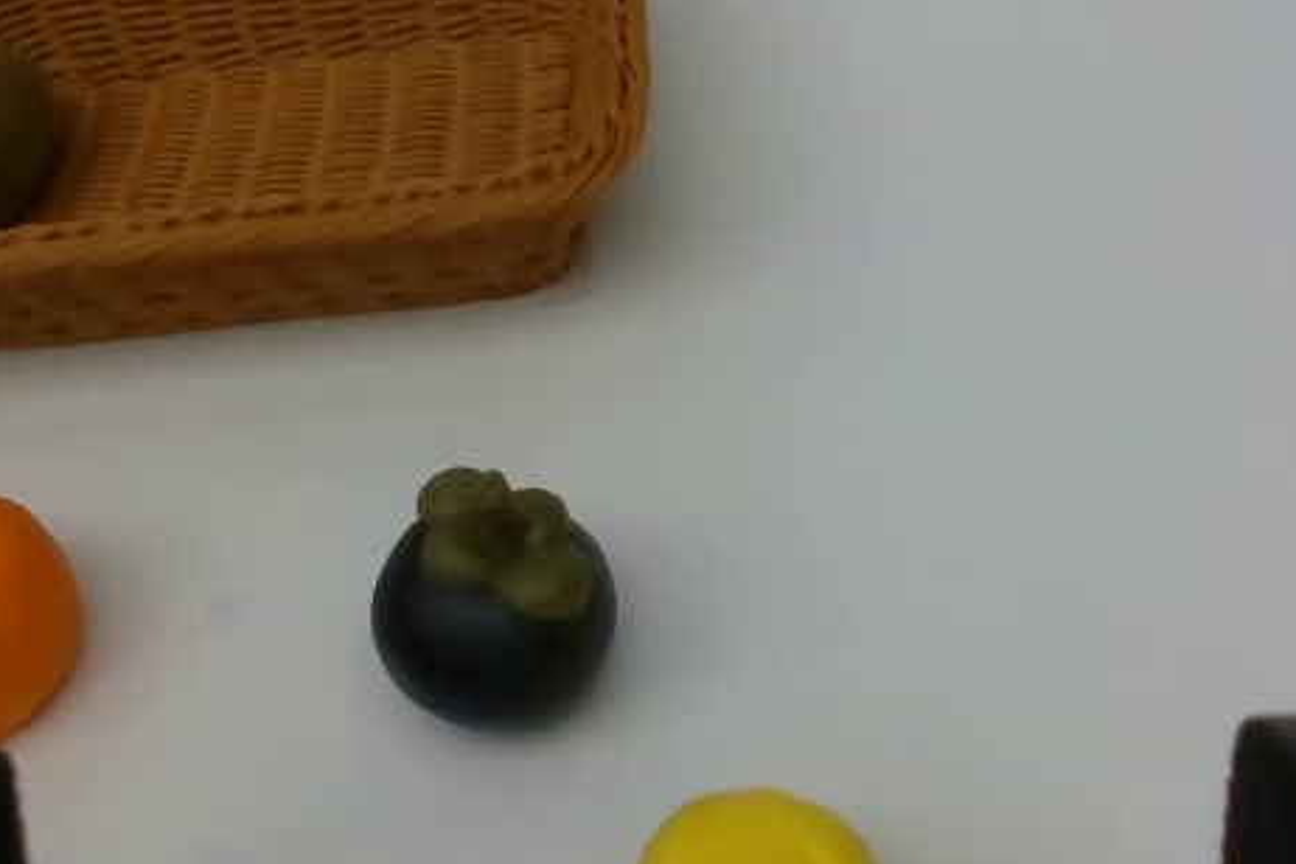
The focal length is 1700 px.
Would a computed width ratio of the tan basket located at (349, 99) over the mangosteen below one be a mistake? yes
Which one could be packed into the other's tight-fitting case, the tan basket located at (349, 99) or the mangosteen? the mangosteen
